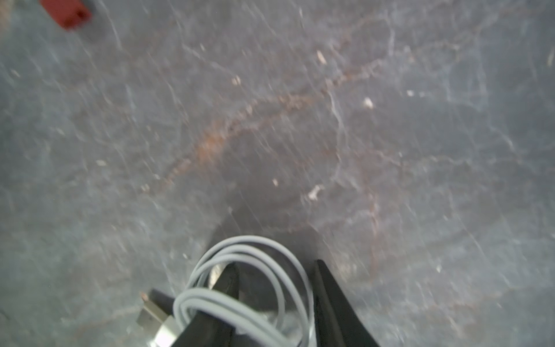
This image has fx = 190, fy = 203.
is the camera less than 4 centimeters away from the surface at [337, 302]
No.
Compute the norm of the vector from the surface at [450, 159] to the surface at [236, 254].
11.3 centimeters.
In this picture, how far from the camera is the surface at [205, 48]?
9.1 centimeters.
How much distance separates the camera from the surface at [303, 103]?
9.3 centimeters.
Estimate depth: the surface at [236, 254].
9.7 centimeters.
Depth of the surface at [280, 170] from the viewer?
9.5 centimeters.
